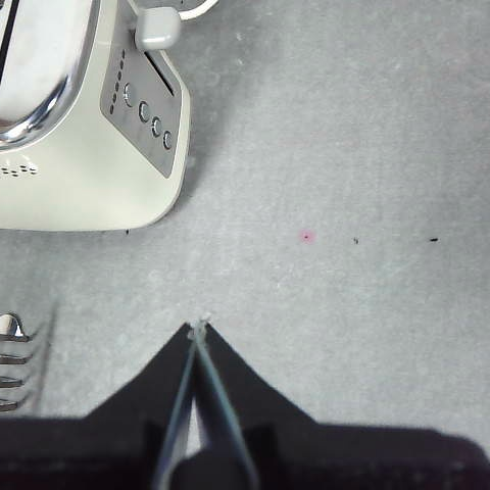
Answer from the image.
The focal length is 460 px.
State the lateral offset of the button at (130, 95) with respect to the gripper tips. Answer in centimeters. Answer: 4.6 centimeters to the left, approximately.
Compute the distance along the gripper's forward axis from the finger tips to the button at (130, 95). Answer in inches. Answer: Still 7.5 inches.
